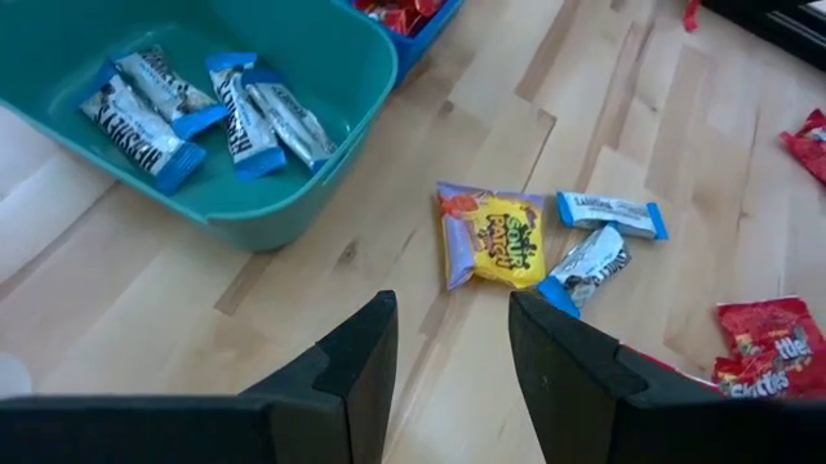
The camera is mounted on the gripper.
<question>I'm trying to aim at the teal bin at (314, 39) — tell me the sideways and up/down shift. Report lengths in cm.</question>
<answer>left: 7.4 cm; up: 8.2 cm</answer>
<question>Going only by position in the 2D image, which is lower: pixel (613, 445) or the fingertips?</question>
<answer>pixel (613, 445)</answer>
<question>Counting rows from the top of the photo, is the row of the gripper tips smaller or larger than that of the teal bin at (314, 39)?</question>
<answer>larger</answer>
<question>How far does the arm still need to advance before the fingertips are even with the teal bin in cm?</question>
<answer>18.8 cm</answer>
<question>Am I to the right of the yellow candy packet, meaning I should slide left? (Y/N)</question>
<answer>N</answer>
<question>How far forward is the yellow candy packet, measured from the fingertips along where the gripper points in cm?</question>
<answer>17.0 cm</answer>
